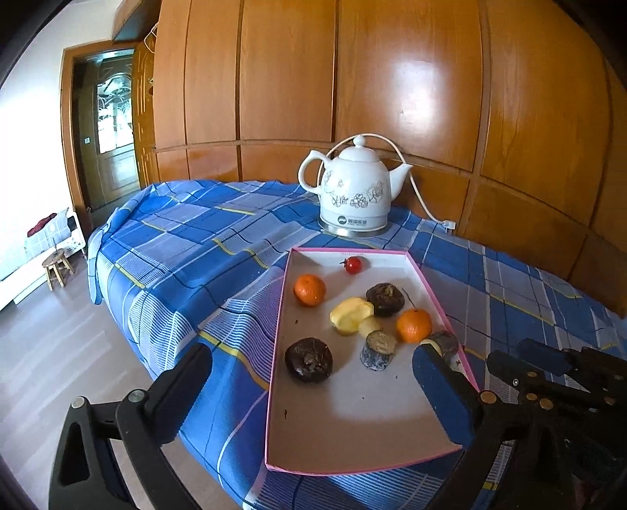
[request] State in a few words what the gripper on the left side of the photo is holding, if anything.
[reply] Nothing
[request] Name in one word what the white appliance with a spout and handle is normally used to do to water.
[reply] Boil
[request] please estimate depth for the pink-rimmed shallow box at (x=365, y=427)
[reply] around 17.5 cm
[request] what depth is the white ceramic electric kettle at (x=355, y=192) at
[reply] around 42.2 cm
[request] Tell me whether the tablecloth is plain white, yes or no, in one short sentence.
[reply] No, the tablecloth is blue with a plaid pattern.
